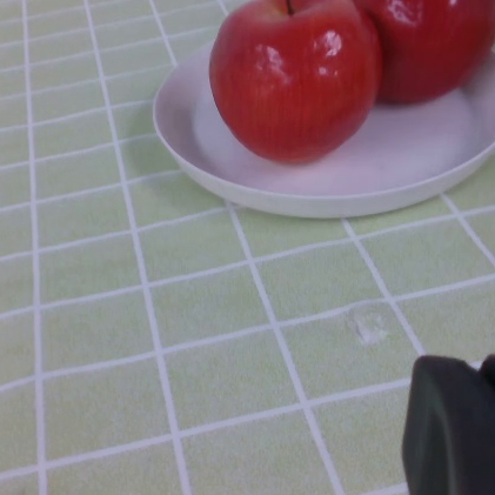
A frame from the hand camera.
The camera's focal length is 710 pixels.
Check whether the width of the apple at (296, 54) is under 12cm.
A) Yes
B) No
A) Yes

